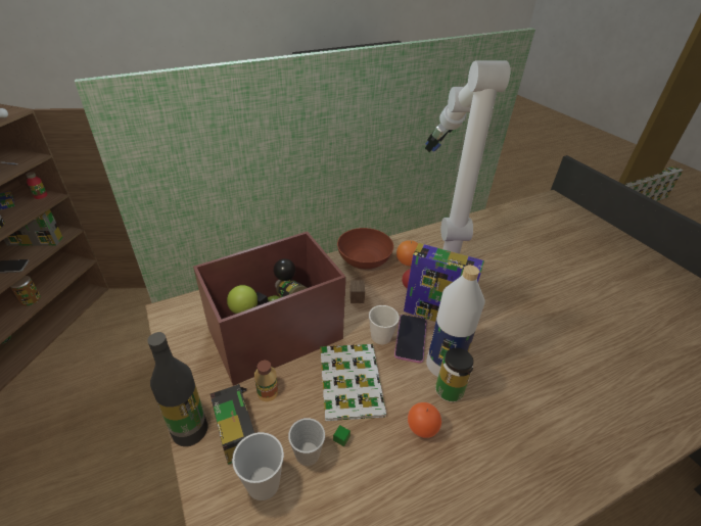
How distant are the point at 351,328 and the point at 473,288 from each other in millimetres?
387

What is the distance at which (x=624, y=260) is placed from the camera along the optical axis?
144.3 cm

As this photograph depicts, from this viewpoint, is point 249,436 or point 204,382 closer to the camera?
point 249,436

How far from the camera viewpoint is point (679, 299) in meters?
1.31

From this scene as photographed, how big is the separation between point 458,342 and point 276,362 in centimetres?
42.8

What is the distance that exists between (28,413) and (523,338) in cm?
174.4

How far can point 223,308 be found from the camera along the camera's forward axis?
1.12 meters

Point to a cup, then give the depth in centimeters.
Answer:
(384, 320), 115.2 centimeters

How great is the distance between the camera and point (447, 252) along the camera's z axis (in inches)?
43.42

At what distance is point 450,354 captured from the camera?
961mm

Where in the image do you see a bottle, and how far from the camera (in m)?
(456, 318), 0.929 m

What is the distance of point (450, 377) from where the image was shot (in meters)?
0.96

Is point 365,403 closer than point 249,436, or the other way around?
point 249,436

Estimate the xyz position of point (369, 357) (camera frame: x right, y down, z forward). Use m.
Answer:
(0.045, 0.236, 1.085)

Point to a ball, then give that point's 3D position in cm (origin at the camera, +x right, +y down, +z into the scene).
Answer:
(284, 270), at (-16.2, 1.8, 105.5)

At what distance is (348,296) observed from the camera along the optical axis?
126.1 cm

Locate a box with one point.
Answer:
(231, 419)

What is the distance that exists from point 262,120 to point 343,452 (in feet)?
3.31

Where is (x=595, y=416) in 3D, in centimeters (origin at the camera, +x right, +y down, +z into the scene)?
(54.5, 34.3, 100.9)

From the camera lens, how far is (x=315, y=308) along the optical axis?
3.309ft

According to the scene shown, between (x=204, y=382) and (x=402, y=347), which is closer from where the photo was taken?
(x=204, y=382)
